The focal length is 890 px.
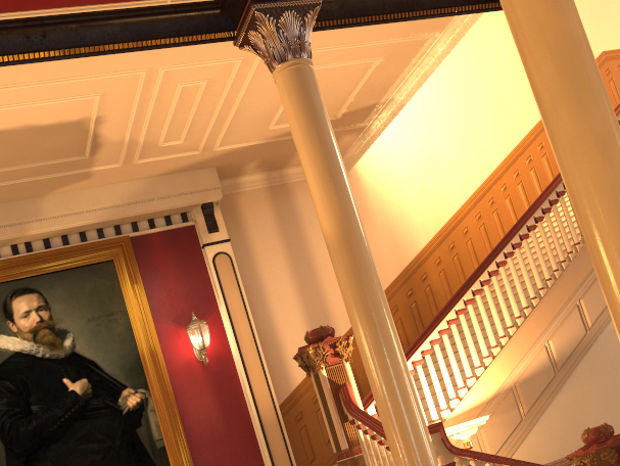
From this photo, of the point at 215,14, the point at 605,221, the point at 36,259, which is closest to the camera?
the point at 605,221

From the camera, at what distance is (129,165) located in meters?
11.4

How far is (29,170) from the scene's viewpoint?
10625 mm

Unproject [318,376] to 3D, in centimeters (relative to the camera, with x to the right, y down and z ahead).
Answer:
(10, 137, 839)

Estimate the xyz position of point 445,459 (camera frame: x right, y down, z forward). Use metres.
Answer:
(1.15, 1.86, 7.12)

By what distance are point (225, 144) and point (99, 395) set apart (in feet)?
11.7

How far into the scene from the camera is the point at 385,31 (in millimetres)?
9998

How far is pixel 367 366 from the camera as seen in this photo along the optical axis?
23.8 ft

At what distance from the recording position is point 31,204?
11.4 m

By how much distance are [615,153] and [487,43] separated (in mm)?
11318

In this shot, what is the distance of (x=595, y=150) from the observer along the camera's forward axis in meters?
4.42

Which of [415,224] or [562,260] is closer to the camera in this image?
[562,260]

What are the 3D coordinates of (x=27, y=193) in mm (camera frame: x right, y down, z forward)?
(-3474, -461, 11256)

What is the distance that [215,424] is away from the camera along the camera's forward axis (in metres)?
11.5

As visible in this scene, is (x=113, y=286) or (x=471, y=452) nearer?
(x=471, y=452)

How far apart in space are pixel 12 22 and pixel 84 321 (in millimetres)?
4855

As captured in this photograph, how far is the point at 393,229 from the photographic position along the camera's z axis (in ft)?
44.4

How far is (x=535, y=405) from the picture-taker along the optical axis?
29.5 feet

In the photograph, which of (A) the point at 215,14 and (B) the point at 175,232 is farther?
(B) the point at 175,232

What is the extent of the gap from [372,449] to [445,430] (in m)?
0.71

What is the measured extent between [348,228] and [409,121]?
7.16m

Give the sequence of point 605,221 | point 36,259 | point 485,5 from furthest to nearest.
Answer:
point 36,259 → point 485,5 → point 605,221

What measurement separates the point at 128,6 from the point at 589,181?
15.6 feet
